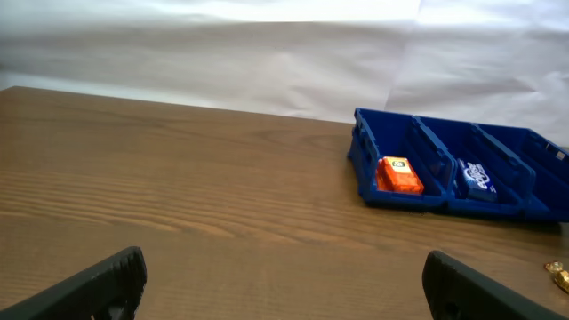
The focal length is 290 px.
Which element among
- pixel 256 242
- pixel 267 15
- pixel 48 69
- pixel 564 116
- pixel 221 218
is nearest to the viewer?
pixel 256 242

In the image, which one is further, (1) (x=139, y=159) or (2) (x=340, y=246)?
(1) (x=139, y=159)

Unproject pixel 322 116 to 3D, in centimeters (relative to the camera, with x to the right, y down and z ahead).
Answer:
(9.6, -9.7, 62.5)

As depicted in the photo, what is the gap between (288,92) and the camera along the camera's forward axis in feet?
1.962

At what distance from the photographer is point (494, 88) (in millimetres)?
592

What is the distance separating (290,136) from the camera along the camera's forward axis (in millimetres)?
540

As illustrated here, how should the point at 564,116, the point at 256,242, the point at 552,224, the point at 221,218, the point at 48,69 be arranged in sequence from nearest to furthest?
the point at 256,242, the point at 221,218, the point at 552,224, the point at 48,69, the point at 564,116

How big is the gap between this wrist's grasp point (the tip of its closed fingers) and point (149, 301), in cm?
20.5

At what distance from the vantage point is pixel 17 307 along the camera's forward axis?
0.063 meters

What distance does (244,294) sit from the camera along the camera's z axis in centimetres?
26.3

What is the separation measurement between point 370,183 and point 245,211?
161 mm

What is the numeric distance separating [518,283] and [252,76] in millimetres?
512

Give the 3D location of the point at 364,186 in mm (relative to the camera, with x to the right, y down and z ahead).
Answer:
(116, 34, 385)

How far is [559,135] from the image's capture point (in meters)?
0.653

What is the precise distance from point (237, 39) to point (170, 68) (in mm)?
150

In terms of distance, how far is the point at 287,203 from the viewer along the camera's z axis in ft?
1.241

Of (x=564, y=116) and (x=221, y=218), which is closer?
(x=221, y=218)

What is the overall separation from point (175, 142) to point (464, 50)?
56.3cm

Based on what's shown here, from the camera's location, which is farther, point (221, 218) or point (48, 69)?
point (48, 69)

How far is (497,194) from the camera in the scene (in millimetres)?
373

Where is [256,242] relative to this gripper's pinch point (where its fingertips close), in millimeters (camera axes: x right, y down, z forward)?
(-24, 54, 221)

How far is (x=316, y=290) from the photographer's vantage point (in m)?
0.275

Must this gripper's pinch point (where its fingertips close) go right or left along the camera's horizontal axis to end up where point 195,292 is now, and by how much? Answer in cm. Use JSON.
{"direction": "left", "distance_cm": 7.5}

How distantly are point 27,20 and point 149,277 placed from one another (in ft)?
1.896

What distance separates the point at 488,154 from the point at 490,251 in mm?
149

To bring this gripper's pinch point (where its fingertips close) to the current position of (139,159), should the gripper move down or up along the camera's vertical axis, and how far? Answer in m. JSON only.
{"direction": "up", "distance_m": 0.037}

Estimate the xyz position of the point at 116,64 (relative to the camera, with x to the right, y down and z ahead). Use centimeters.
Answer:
(-32.5, -19.3, 57.4)
